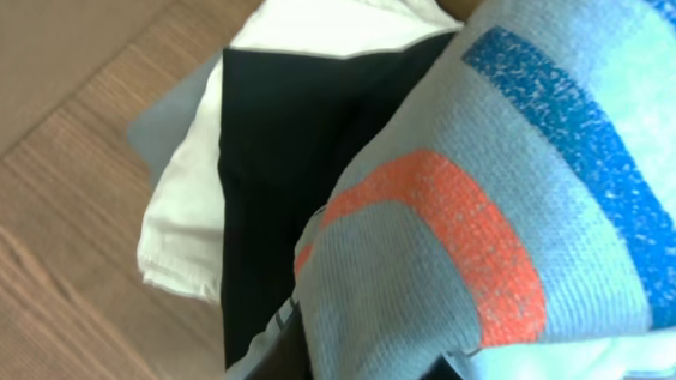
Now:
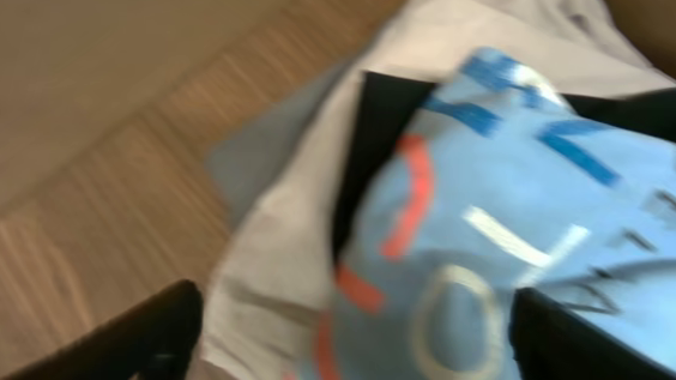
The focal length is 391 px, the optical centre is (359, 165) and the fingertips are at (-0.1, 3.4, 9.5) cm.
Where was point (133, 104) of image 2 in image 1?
[53, 97]
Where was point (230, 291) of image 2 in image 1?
[157, 226]
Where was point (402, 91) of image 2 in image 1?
[257, 62]
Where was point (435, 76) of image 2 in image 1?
[287, 46]
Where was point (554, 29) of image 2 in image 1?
[374, 1]
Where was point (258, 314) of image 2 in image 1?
[180, 239]
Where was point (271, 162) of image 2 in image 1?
[179, 128]
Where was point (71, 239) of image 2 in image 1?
[14, 217]
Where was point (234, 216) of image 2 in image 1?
[155, 176]
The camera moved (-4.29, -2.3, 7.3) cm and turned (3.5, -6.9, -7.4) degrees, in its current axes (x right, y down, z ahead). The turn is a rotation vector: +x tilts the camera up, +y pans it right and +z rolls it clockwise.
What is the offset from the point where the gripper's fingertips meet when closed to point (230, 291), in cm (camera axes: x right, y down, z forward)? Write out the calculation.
Same point in image 1: (157, 226)
Lens distortion: small
With the camera's turn undone = (157, 226) rotated by (-3.5, 6.9, 7.4) degrees = (205, 224)
Shift in y = 224 - 291 = -67 px
Pixels from centre = 224 - 165 = 59 px
Depth = (focal length · move down - pixels from centre · move ahead) / shift = (391 · (-2.3) - 59 · 7.3) / (-67) = (-899.3 - 430.7) / (-67) = -1330 / (-67) = 19.9 cm
Right of the camera = (x - centre x) · depth / focal length = (230 - 359) · 19.9 / 391 = -6.6 cm
Down from the camera = (y - centre y) · depth / focal length = (291 - 165) · 19.9 / 391 = 6.4 cm
Offset = (right, down, depth) - fingertips = (-6.6, 6.4, 19.9) - (-0.1, 3.4, 9.5) = (-6.5, 3.0, 10.4) cm
Between the fingers? no
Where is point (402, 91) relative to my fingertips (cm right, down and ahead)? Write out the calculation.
Same point in image 1: (257, 62)
Lens distortion: small
With the camera's turn undone = (257, 62) rotated by (-3.5, 6.9, 7.4) degrees = (319, 80)
Shift in x = 319 - 402 = -83 px
Pixels from centre = 319 - 359 = -40 px
Depth = (focal length · move right - pixels from centre · move ahead) / shift = (391 · (-4.29) - (-40) · 7.3) / (-83) = (-1677.39 - (-292)) / (-83) = -1385.39 / (-83) = 16.7 cm
Right of the camera = (x - centre x) · depth / focal length = (402 - 359) · 16.7 / 391 = 1.8 cm
Down from the camera = (y - centre y) · depth / focal length = (91 - 165) · 16.7 / 391 = -3.2 cm
Offset = (right, down, depth) - fingertips = (1.8, -3.2, 16.7) - (-0.1, 3.4, 9.5) = (1.9, -6.6, 7.2) cm
Between the fingers? no
